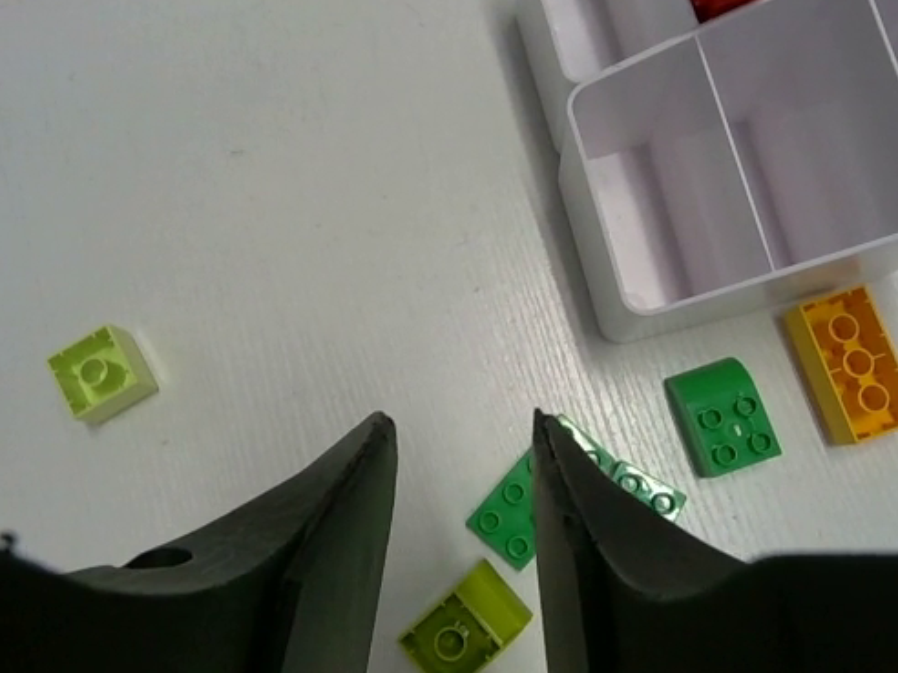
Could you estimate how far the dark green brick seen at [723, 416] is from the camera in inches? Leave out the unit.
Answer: 12.0
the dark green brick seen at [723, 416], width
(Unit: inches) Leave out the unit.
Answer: 1.4
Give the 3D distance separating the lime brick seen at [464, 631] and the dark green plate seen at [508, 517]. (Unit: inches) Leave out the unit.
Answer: 2.0
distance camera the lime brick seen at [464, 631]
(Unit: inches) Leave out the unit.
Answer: 11.4
